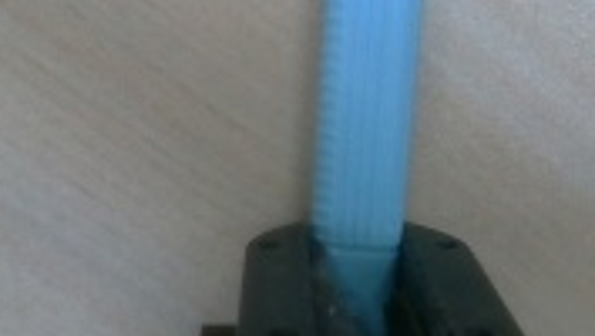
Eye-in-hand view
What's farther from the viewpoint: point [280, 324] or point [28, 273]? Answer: point [28, 273]
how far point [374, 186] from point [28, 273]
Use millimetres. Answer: 56 millimeters
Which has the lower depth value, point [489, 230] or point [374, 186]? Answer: point [374, 186]
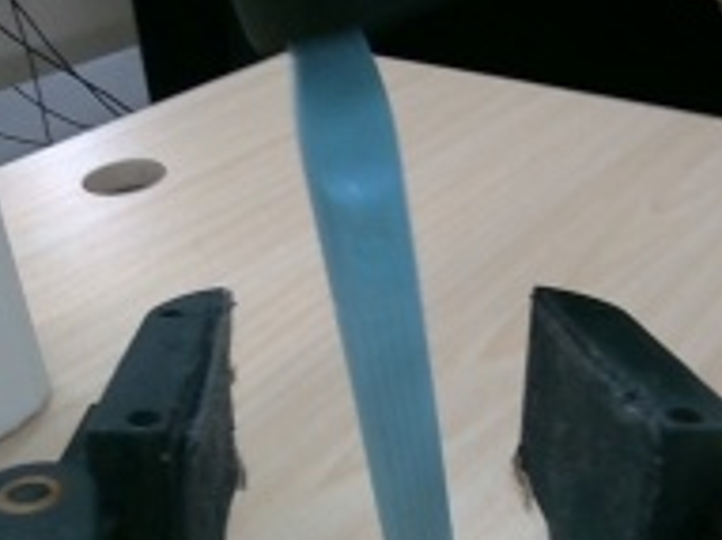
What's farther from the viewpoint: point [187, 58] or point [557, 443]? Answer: point [187, 58]
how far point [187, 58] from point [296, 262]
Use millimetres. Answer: 1180 millimeters
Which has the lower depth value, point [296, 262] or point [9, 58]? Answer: point [296, 262]
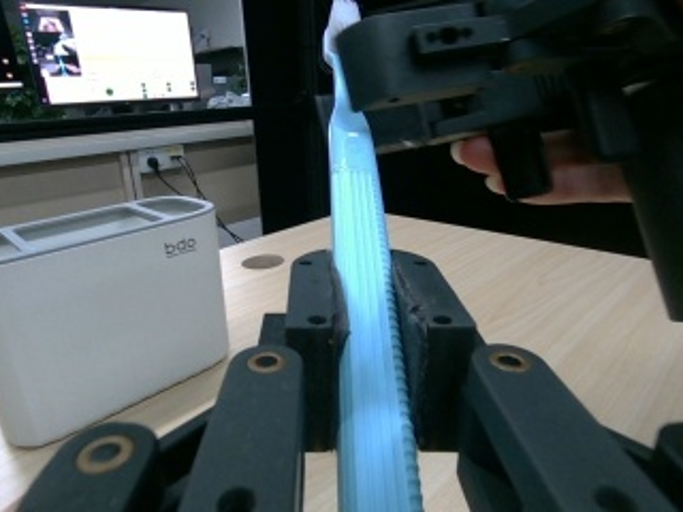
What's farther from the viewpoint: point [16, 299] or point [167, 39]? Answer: point [167, 39]
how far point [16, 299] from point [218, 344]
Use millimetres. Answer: 130 millimeters
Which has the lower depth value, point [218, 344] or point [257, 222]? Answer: point [218, 344]
